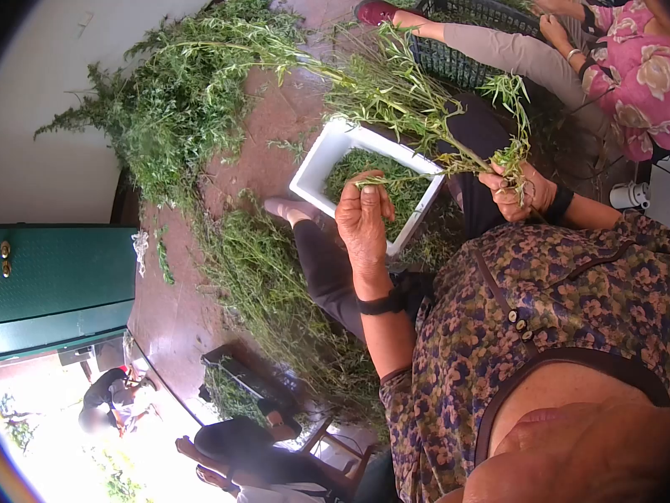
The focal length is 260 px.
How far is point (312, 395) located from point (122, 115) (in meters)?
2.079

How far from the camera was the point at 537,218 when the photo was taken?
29.1cm

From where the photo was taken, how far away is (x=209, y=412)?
4.541 ft

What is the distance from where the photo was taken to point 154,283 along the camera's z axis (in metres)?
1.509

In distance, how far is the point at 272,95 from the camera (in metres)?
1.083

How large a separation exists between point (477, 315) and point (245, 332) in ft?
3.823

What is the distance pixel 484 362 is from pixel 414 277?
314 millimetres

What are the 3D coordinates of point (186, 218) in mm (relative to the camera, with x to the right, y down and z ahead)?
(-888, -186, 1340)

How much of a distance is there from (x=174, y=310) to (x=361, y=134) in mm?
1510

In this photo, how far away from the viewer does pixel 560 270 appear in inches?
6.85

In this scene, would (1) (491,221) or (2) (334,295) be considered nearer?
(1) (491,221)

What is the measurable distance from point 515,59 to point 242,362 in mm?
1629

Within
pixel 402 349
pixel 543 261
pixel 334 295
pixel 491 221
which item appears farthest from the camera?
pixel 334 295

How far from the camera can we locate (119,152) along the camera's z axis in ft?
4.588

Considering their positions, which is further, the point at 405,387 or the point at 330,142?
the point at 330,142

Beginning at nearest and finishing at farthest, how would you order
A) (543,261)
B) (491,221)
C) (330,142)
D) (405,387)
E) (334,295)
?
(543,261)
(405,387)
(491,221)
(334,295)
(330,142)

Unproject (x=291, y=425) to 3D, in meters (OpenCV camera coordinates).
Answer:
(-0.192, 0.735, 0.894)

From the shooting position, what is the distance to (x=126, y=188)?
1702 mm

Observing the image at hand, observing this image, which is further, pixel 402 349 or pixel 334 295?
pixel 334 295

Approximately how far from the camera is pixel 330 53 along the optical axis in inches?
35.27

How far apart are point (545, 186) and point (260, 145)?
1152 millimetres

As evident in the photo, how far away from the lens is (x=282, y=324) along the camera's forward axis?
3.081 feet

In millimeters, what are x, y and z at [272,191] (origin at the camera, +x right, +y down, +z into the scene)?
(-279, -263, 1091)
